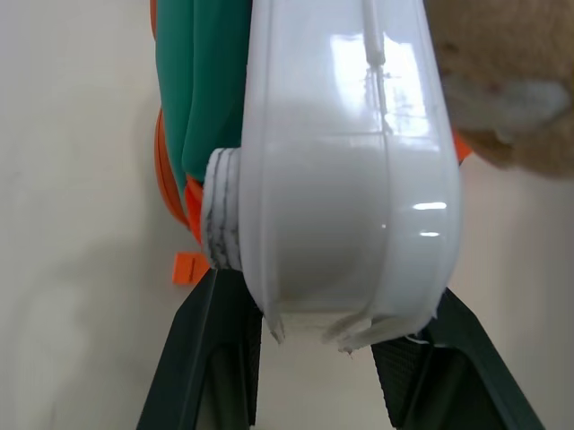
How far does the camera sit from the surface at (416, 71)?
2.5 inches.
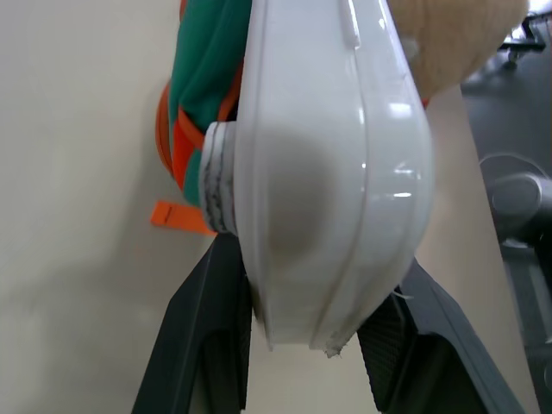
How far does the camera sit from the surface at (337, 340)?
2.8 inches.
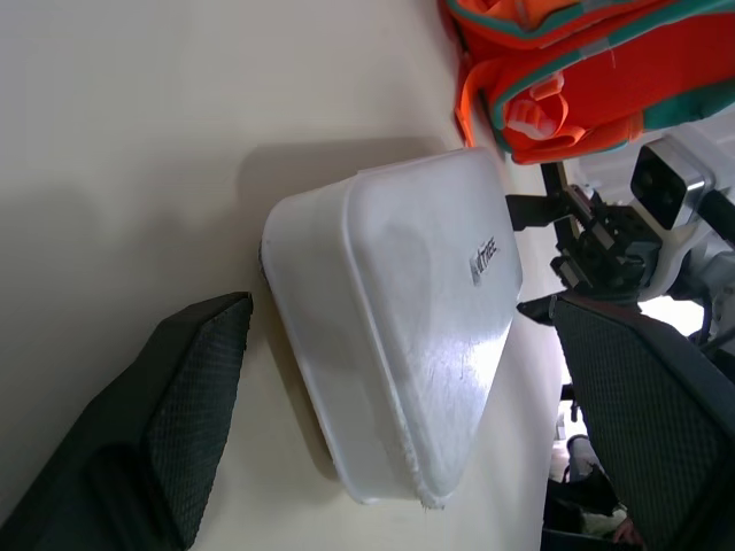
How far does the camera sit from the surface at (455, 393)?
4.5 inches.
